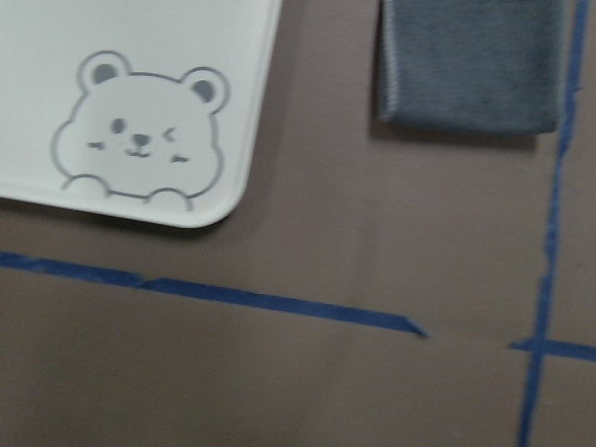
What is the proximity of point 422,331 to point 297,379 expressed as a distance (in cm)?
8.8

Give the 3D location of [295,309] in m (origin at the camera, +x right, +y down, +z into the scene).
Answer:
(-0.002, 0.057, 0.310)

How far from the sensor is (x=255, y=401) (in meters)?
0.303

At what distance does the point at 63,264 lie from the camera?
0.996 ft

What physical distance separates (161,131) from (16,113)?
98 millimetres

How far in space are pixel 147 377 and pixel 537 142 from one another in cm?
30.8

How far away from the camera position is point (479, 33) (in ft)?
1.050

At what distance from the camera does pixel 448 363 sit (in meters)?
0.312

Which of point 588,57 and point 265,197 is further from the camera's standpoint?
point 588,57

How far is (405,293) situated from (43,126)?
0.267 metres

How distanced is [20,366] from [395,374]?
24.2cm

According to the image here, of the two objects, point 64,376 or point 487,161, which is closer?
point 64,376

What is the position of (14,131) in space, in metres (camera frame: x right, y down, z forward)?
(-0.189, -0.062, 0.309)

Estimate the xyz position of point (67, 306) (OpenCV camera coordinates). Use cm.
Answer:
(-14.9, 5.4, 30.1)

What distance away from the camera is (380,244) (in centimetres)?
31.7

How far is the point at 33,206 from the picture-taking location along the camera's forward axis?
1.003 feet

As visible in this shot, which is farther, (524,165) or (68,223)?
(524,165)

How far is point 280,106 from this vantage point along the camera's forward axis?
0.322m

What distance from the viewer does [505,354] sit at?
314 mm

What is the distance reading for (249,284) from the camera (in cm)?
30.9

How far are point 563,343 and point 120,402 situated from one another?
29.4cm
